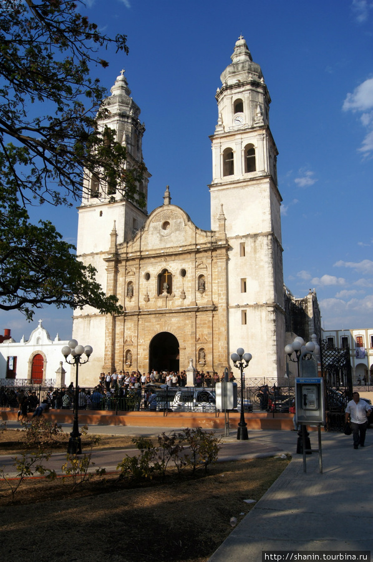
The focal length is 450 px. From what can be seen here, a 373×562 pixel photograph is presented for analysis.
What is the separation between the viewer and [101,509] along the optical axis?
536 centimetres

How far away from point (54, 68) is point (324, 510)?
8.44 meters

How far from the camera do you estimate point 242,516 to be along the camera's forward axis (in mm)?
5340

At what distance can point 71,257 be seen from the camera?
1398 cm

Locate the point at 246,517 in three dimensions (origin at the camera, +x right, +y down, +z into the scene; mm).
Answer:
(688, 2727, 5160)

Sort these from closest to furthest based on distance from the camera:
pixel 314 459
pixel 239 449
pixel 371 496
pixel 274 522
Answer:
pixel 274 522
pixel 371 496
pixel 314 459
pixel 239 449

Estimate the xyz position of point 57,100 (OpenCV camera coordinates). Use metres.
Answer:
(-2.45, -3.42, 8.48)

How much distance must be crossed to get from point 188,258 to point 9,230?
18.8m

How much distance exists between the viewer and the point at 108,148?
8.89 m

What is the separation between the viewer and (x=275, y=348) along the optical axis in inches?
1040

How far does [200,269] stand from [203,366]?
6.42 metres

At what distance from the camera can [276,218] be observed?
3122cm

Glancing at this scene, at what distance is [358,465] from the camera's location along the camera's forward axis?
8.53 meters

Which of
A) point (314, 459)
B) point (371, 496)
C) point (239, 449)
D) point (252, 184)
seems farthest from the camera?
point (252, 184)

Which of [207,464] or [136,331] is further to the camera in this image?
[136,331]

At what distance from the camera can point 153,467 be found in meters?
7.02

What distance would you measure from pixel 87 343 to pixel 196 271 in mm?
9349

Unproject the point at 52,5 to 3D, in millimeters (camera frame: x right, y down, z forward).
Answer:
(-2076, -4272, 6930)

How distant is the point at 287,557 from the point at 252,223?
2600 cm

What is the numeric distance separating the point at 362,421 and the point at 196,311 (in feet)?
61.4

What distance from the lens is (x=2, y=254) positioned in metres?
12.2

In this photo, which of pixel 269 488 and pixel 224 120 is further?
pixel 224 120

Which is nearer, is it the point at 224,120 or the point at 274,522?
the point at 274,522
